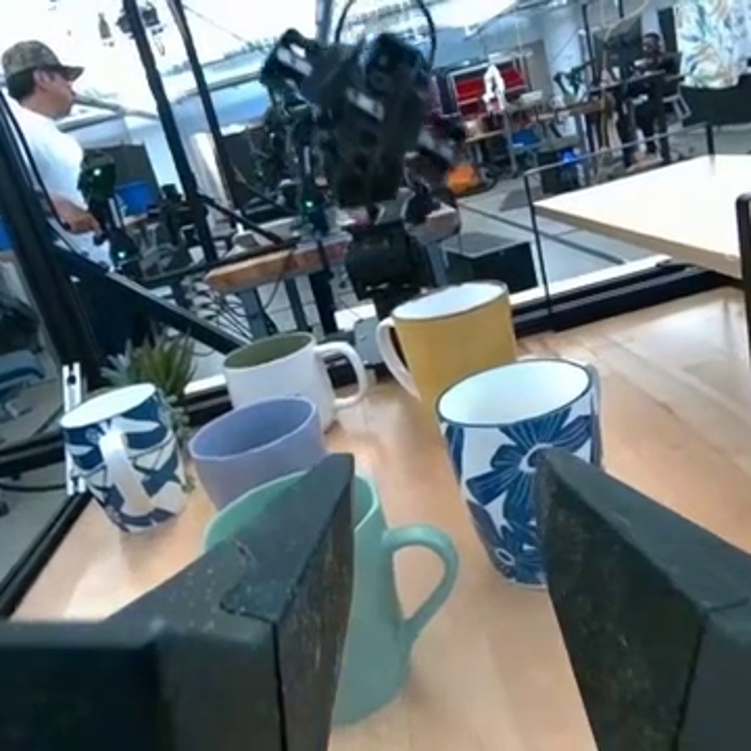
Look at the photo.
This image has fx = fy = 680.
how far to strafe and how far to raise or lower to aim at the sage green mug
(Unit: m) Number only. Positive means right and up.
(-0.008, -0.171)
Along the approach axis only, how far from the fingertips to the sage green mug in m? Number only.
0.158
